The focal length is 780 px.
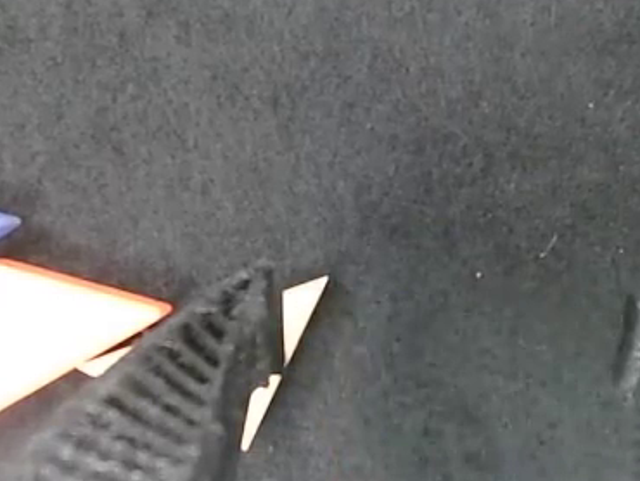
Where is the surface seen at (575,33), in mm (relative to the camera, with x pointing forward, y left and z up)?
(145, -48, 39)

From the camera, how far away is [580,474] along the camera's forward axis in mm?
153

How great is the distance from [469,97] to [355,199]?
0.096 ft

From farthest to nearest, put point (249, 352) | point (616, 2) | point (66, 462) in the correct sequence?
point (616, 2), point (249, 352), point (66, 462)

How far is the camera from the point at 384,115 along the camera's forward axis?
0.490 feet

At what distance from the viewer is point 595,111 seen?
0.146m

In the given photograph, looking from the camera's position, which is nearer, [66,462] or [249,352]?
[66,462]

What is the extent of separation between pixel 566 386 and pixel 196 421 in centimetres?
8.4

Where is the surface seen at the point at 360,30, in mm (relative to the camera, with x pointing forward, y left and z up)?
(148, -8, 40)

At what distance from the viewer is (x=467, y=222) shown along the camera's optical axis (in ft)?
0.492

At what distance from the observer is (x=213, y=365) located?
0.102 m

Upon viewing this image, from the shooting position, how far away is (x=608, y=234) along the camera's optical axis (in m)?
0.148

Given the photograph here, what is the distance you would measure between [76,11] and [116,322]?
0.061 m

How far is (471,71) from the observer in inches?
5.81

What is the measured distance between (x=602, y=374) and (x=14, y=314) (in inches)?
4.36

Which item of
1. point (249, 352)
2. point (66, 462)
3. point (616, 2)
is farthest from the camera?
point (616, 2)

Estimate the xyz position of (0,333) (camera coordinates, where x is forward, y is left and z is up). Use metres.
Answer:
(0.149, 0.059, -0.017)

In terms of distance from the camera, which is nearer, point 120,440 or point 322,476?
point 120,440

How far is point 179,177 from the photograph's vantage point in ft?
0.504

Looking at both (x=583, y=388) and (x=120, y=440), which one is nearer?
(x=120, y=440)

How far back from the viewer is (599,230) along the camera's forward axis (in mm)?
148

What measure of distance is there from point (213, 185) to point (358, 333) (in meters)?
0.040

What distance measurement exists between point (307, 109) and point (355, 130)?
0.010 m
